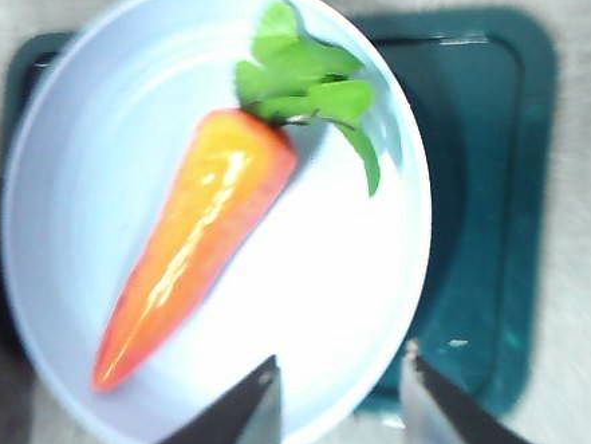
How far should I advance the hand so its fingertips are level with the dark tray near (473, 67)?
136 mm forward.
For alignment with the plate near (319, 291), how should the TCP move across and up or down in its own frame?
To center the plate near (319, 291) on the tool axis, the gripper moves 10 mm left and 33 mm down.
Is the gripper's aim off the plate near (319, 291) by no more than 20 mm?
no
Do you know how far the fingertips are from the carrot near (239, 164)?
Something like 121 mm.
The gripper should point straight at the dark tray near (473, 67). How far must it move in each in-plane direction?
49 mm right and 55 mm up in the end effector's frame.
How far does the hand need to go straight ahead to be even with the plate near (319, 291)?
The plate near (319, 291) is 123 mm ahead.
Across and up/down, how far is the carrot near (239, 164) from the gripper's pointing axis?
To center the carrot near (239, 164) on the tool axis, the gripper moves 38 mm left and 23 mm up.
